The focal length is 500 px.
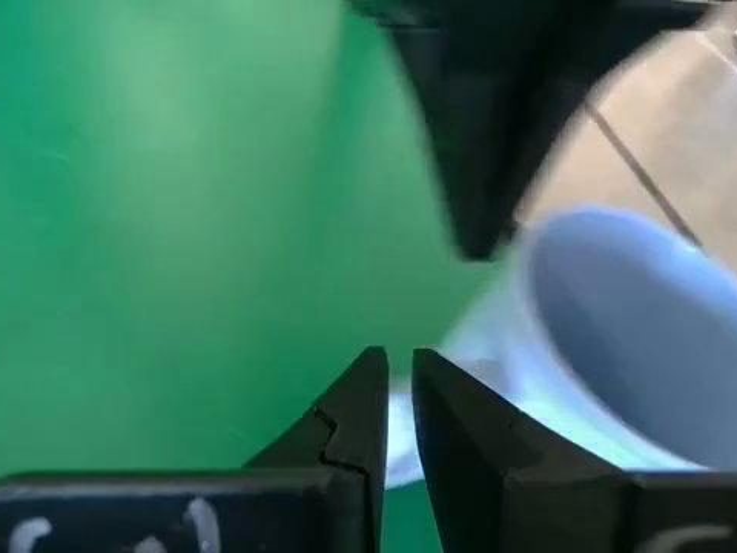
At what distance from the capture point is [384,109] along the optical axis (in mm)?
341

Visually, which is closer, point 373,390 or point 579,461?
point 579,461

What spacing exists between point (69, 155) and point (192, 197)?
6.1cm

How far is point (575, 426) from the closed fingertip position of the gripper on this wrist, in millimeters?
44

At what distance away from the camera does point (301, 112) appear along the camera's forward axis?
309 millimetres

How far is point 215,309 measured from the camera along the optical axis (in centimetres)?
20.3

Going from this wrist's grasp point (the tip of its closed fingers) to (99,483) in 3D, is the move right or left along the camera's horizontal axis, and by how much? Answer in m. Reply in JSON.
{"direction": "left", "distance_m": 0.026}

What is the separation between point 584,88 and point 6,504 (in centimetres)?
13.7

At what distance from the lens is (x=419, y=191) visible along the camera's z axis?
0.294 metres

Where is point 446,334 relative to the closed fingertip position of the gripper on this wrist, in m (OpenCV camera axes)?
(0.029, 0.006, 0.122)

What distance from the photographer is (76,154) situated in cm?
23.3

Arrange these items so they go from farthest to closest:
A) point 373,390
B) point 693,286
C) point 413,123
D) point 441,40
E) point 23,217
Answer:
point 413,123 > point 23,217 > point 693,286 > point 441,40 > point 373,390

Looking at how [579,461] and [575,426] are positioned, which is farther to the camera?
[575,426]

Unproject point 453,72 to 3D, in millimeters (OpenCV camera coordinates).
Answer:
(20, -49, 120)

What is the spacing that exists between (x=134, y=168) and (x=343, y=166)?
11.1cm

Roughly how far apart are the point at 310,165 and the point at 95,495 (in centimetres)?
25.9

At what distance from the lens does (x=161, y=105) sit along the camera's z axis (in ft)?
0.900

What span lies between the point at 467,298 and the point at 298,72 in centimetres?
19.9

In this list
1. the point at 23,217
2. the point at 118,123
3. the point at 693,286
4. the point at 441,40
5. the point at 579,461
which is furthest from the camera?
the point at 118,123

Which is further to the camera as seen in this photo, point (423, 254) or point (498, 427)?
point (423, 254)

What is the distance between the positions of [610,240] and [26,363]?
0.201 m

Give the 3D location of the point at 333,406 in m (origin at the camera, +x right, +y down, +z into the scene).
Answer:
(-0.005, 0.020, 0.075)

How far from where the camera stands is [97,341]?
180mm

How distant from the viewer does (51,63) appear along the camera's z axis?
269mm

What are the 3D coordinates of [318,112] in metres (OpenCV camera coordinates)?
(-0.032, -0.103, 0.315)

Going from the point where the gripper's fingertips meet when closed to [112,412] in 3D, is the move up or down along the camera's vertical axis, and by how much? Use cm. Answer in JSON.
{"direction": "down", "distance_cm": 2.6}

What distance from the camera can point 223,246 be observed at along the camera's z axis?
22.5 cm
